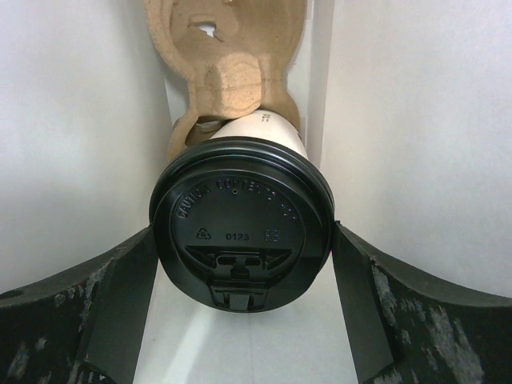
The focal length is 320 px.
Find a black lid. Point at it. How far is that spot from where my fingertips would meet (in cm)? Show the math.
Where the fingertips would meet: at (245, 235), depth ≈ 14.9 cm
Black lid: at (242, 208), depth ≈ 13.0 cm
Ahead = object depth − fingertip depth = 13.0 − 14.9 = -1.9 cm
Right of the fingertips ≈ 0.0 cm
Down from the fingertips ≈ -1.4 cm
Total distance = √(ahead² + right² + down²) = √((-1.9)² + 0.0² + (-1.4)²) = 2.4 cm
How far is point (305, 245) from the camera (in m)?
0.14
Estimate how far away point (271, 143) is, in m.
0.13
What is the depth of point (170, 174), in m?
0.13
